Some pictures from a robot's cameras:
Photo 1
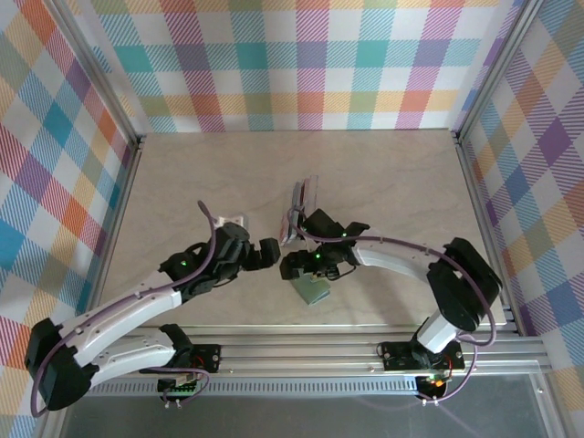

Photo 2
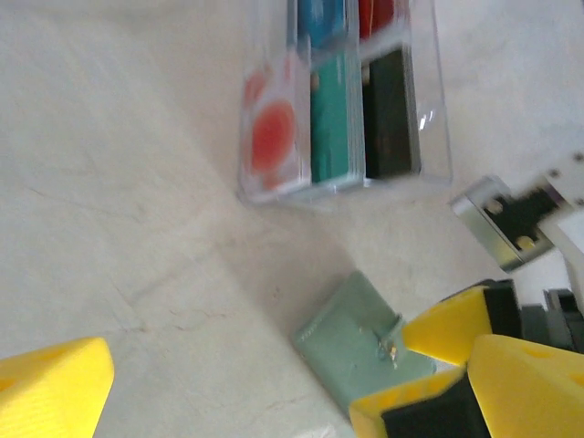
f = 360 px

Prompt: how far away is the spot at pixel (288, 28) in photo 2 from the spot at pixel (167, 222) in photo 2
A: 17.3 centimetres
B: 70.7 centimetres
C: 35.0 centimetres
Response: A

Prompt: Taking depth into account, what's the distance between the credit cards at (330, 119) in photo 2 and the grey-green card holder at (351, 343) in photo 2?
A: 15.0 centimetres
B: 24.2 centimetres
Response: A

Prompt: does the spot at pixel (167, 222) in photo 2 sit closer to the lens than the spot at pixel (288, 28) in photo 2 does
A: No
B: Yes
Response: B

